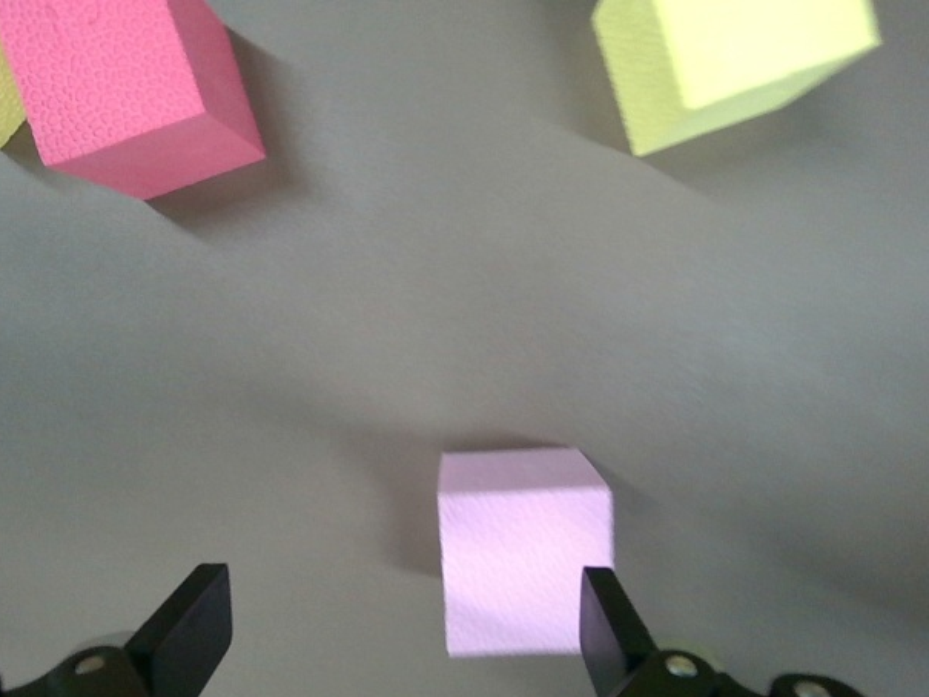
If this photo were flipped top to bottom, which half would the yellow block @ (699, 68) appear in, right or left? Answer: right
If a divider is placed between the yellow block @ (699, 68) and the pink block @ (524, 515), on which side of it in the image does the yellow block @ (699, 68) end up, right or left? Answer: right
